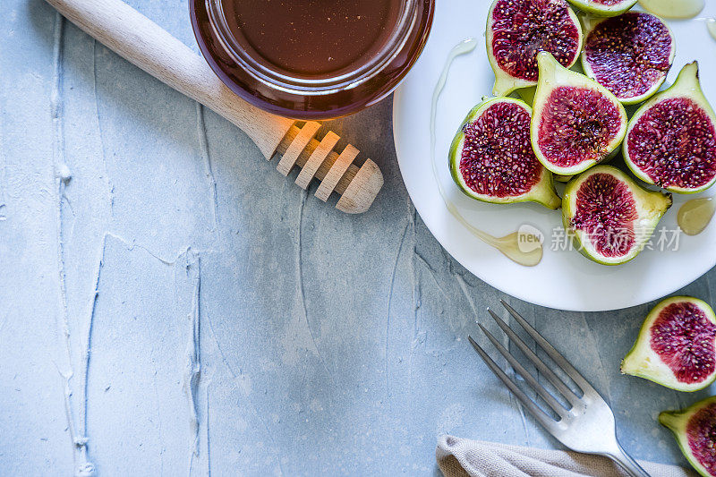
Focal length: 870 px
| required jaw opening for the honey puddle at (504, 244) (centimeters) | 3.9 |
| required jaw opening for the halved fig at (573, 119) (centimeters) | 3.8 |
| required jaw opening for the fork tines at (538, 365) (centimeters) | 2.6 |
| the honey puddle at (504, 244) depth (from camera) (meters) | 0.362 |
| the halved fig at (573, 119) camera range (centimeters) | 34.6 |
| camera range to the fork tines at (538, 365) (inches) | 14.5 |
